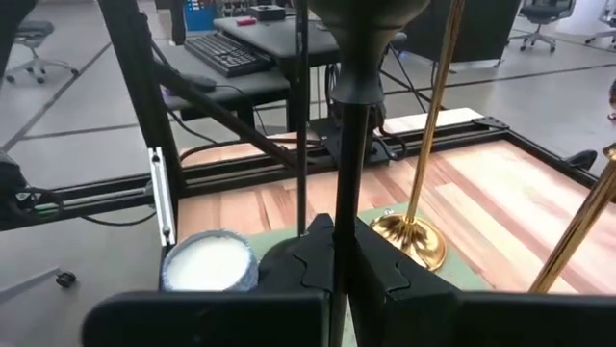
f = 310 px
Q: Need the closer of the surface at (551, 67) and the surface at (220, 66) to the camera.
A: The surface at (220, 66)
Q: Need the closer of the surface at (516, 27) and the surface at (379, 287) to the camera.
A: The surface at (379, 287)
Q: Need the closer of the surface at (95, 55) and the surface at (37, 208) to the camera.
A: The surface at (37, 208)
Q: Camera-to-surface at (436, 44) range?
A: ~12.8 ft
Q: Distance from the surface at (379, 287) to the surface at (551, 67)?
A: ~16.5 ft
